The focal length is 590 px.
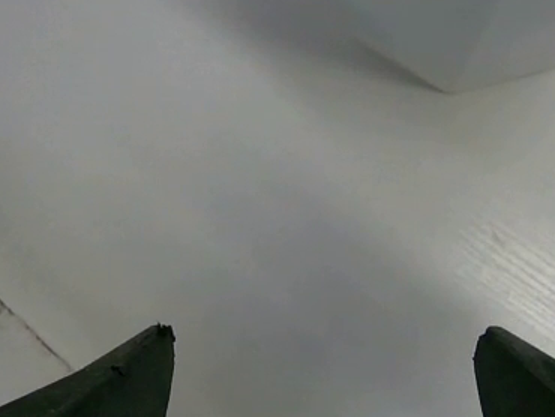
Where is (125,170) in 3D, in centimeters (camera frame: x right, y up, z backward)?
(-9.8, 2.4, -39.8)

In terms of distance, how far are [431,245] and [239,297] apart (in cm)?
12.0

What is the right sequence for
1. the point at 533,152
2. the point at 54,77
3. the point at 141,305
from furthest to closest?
the point at 54,77 > the point at 141,305 > the point at 533,152

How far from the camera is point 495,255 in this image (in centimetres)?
31.8

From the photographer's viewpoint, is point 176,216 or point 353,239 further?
point 176,216

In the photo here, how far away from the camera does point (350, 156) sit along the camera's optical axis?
0.353m

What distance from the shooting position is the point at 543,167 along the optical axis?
31.7cm

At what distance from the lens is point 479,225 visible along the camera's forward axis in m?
0.323

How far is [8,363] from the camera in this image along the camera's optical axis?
40.1 centimetres

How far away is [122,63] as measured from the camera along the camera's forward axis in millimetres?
410

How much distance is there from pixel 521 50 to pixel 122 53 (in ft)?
0.845

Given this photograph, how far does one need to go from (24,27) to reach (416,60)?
285mm

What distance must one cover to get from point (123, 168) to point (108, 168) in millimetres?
11

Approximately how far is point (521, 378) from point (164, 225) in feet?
0.991

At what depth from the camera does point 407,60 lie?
31.9 cm

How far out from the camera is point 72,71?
0.422m

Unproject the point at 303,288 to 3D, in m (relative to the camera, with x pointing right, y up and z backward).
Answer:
(0.016, -0.048, -0.350)

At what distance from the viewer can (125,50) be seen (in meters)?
0.411

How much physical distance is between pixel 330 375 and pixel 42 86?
278 millimetres

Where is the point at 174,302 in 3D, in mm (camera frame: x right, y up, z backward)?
(-64, -59, -374)

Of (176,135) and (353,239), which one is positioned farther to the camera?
(176,135)

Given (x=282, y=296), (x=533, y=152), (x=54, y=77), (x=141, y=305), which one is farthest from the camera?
(x=54, y=77)

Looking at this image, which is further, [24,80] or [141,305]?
[24,80]
